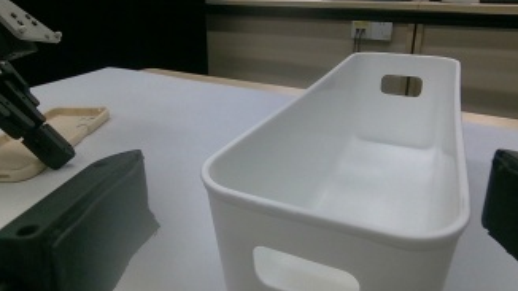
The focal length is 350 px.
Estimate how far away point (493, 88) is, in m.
1.389
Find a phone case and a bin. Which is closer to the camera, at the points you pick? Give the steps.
Phone case: at (3, 159), depth ≈ 34.6 cm
Bin: at (361, 186), depth ≈ 29.8 cm
Comparison: 29.8 < 34.6
Closer: bin
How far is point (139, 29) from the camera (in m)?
1.559
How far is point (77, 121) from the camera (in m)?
0.441
